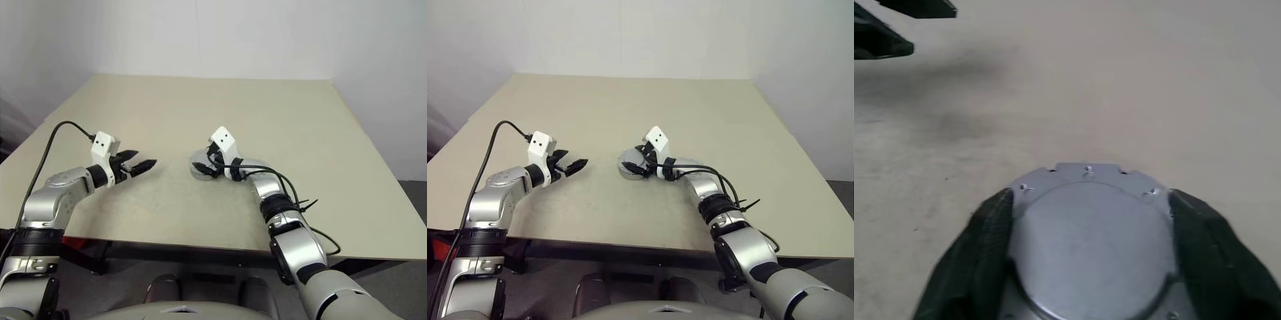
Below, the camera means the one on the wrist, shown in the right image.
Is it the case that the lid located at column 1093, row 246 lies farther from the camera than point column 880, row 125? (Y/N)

N

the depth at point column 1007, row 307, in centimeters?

8.0 centimeters.

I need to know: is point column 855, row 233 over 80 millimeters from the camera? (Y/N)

Y

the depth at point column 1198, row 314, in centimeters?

7.5 centimeters or so.

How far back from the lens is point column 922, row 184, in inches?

5.0 inches from the camera.

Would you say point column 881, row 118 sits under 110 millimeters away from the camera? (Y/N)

N

